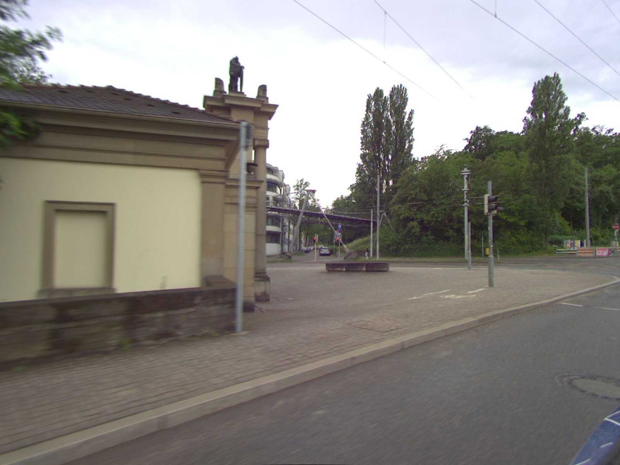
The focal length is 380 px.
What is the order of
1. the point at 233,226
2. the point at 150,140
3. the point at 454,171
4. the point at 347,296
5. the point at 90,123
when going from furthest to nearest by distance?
1. the point at 454,171
2. the point at 347,296
3. the point at 233,226
4. the point at 150,140
5. the point at 90,123

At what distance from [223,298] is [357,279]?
30.2ft

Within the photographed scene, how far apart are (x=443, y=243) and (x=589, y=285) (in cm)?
4035

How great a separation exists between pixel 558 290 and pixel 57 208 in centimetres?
1200

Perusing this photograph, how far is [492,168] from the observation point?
5328 centimetres

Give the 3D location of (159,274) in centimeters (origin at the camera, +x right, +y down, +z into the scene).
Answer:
(-301, 82, 770)

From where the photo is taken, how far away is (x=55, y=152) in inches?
280

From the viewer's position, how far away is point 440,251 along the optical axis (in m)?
50.2

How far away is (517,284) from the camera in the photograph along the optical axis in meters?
12.1

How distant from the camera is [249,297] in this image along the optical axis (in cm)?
1359

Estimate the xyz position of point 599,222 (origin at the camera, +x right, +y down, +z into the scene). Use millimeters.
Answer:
(46100, -1547, 61485)

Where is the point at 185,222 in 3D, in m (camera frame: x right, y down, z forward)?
(-2.55, -0.19, 7.87)

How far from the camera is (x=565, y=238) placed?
171 ft

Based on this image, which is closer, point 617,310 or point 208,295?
point 617,310

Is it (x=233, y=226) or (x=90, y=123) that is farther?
(x=233, y=226)

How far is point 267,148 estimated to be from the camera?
17177mm

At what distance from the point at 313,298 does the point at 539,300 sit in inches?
362

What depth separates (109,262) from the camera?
7.41 m

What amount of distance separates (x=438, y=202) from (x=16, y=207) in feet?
161

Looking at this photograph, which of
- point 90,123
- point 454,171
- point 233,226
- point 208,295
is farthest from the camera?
point 454,171

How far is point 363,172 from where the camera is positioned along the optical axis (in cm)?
7326

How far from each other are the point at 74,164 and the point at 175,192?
1.88m

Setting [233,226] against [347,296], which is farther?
[347,296]
